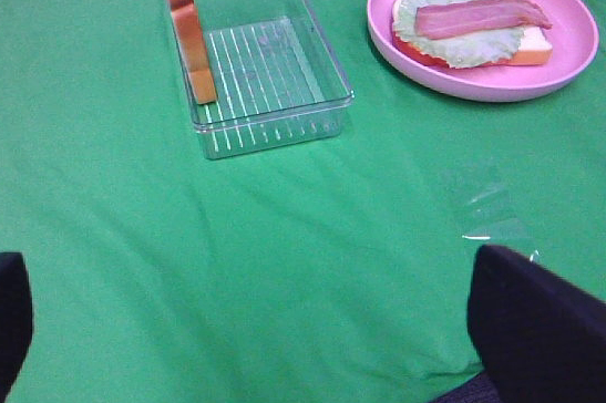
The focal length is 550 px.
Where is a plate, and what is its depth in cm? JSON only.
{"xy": [573, 34], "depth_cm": 53.0}
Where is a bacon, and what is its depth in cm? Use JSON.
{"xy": [452, 20], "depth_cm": 51.1}
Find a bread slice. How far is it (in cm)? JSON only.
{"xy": [535, 48], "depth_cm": 49.9}
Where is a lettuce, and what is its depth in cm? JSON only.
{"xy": [471, 50], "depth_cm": 49.7}
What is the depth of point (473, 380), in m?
0.34
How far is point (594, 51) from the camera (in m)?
0.49
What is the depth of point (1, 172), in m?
0.46
